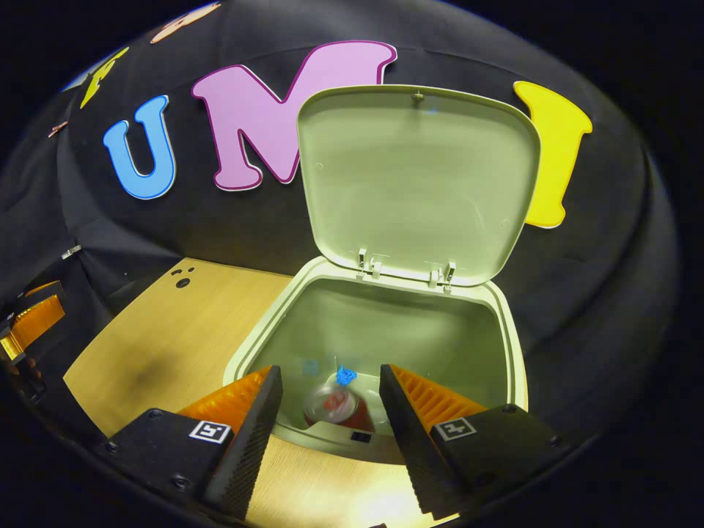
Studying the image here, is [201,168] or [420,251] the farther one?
[201,168]

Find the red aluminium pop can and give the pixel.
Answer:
[335,406]

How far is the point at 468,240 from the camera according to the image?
0.609ft

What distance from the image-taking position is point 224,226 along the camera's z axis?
503mm

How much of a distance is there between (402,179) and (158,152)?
0.524 m

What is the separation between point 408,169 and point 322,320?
0.233m

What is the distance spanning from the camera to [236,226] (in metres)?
0.496

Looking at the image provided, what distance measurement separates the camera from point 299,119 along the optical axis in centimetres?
15.1

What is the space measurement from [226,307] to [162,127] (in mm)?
533

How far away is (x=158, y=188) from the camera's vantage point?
399 millimetres

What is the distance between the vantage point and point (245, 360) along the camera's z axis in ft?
0.478

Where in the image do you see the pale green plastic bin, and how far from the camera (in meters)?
[512,344], 0.139 meters

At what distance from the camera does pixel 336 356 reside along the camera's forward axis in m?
0.373

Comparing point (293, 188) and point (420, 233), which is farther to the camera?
point (293, 188)

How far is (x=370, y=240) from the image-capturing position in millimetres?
219

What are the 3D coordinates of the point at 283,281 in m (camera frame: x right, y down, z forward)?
(-0.189, 0.054, 0.632)

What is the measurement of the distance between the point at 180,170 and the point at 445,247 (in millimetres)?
527

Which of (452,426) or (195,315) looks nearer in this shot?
(452,426)

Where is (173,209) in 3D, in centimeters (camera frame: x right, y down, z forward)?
(-45.8, -17.0, 46.7)
